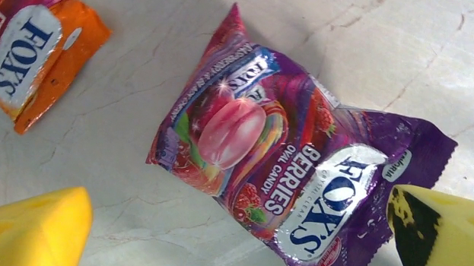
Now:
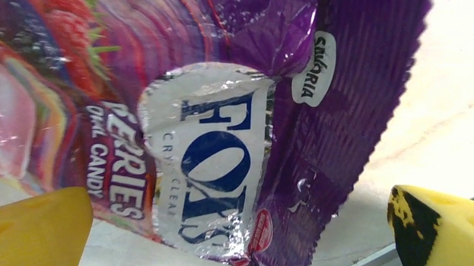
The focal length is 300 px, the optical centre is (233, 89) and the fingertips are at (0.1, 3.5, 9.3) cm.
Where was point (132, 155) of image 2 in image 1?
[294, 177]
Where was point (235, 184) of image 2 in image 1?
[342, 208]
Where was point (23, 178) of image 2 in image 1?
[225, 170]
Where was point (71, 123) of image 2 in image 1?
[271, 150]
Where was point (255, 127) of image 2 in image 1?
[361, 182]
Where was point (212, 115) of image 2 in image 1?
[346, 169]
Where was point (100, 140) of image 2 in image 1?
[280, 164]
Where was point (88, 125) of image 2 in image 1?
[279, 154]
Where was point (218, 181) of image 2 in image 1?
[336, 202]
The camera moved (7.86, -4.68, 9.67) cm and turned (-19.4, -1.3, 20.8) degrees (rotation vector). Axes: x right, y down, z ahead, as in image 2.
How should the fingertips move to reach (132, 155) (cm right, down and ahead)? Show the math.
Same point in image 1: (294, 177)
Lens distortion: small
Corrected for the turn = (294, 177) rotated by (19.4, 1.3, -20.8) degrees = (308, 48)
Parallax in x = 308 - 132 = 176 px
Pixels from centre = 308 - 233 = 75 px
Depth = (focal length × move right - pixels from centre × move ahead) / parallax = (300 × 7.86 - 75 × 9.67) / 176 = (2358 - 725.25) / 176 = 1632.75 / 176 = 9.3 cm
Right of the camera = (x - centre x) × depth / focal length = (132 - 233) × 9.3 / 300 = -3.1 cm
Down from the camera = (y - centre y) × depth / focal length = (155 - 89) × 9.3 / 300 = 2.0 cm
Offset = (right, down, depth) - fingertips = (-3.1, 2.0, 9.3) - (0.1, 3.5, 9.3) = (-3.2, -1.5, 0.0) cm
If I closed now, would that point be between the fingertips? maybe
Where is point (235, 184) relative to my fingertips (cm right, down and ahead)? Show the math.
Same point in image 1: (342, 208)
Lens distortion: small
Corrected for the turn = (342, 208) rotated by (19.4, 1.3, -20.8) degrees = (360, 59)
Parallax in x = 360 - 235 = 125 px
Pixels from centre = 360 - 233 = 127 px
Depth = (focal length × move right - pixels from centre × move ahead) / parallax = (300 × 7.86 - 127 × 9.67) / 125 = (2358 - 1228.09) / 125 = 1129.91 / 125 = 9.0 cm
Right of the camera = (x - centre x) × depth / focal length = (235 - 233) × 9.0 / 300 = 0.1 cm
Down from the camera = (y - centre y) × depth / focal length = (184 - 89) × 9.0 / 300 = 2.9 cm
Offset = (right, down, depth) - fingertips = (0.1, 2.9, 9.0) - (0.1, 3.5, 9.3) = (0.0, -0.6, -0.3) cm
If I closed now, would that point be between the fingertips? yes
